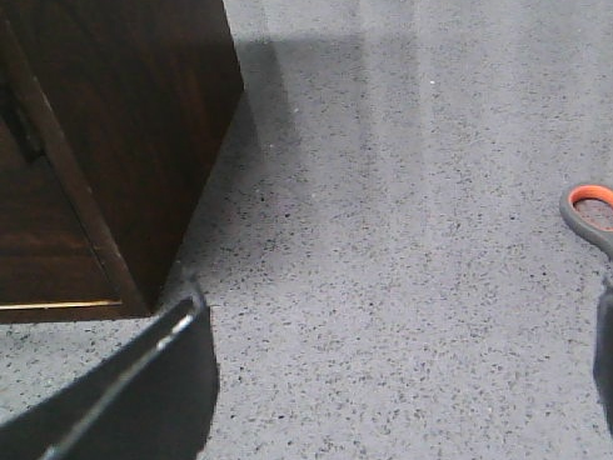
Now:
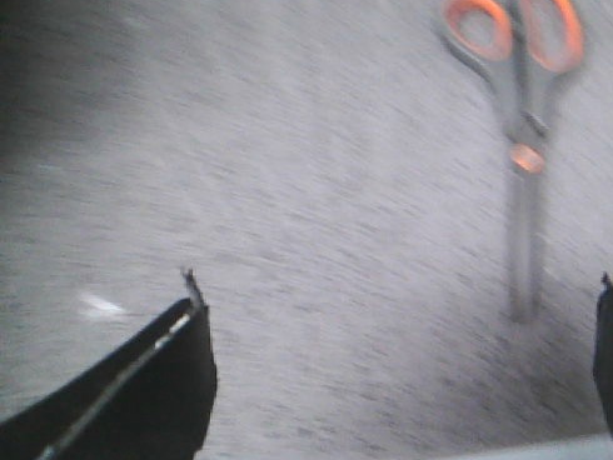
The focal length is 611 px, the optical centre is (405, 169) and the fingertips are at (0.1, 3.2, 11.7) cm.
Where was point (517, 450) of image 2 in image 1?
out of view
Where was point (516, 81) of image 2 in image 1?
out of view
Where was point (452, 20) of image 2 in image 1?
[572, 205]
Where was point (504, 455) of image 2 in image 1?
out of view
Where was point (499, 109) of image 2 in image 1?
out of view
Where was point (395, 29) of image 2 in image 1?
[522, 210]
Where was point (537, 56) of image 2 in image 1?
out of view
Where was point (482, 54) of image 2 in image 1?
[600, 227]
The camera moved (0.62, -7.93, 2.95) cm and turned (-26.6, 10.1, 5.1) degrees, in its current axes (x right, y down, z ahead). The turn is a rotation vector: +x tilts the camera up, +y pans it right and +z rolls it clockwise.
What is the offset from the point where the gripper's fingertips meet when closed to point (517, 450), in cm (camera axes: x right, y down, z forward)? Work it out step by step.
Same point in image 1: out of view, so can't triangulate
Depth by eye ≈ 25.2 cm
Right of the camera = (x - centre x) · depth / focal length = (517 - 405) · 25.2 / 611 = 4.6 cm
Down from the camera = (y - centre y) · depth / focal length = (450 - 169) · 25.2 / 611 = 11.6 cm
Offset = (right, down, depth) - fingertips = (4.6, 11.6, 25.2) - (0.1, 3.2, 11.7) = (4.5, 8.4, 13.5) cm
Between the fingers? no
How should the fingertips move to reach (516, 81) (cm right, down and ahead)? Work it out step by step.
Same point in image 1: out of view, so can't triangulate
Depth by eye ≈ 31.1 cm
Right of the camera = (x - centre x) · depth / focal length = (516 - 405) · 31.1 / 611 = 5.6 cm
Down from the camera = (y - centre y) · depth / focal length = (81 - 169) · 31.1 / 611 = -4.5 cm
Offset = (right, down, depth) - fingertips = (5.6, -4.5, 31.1) - (0.1, 3.2, 11.7) = (5.5, -7.7, 19.4) cm
Between the fingers? no
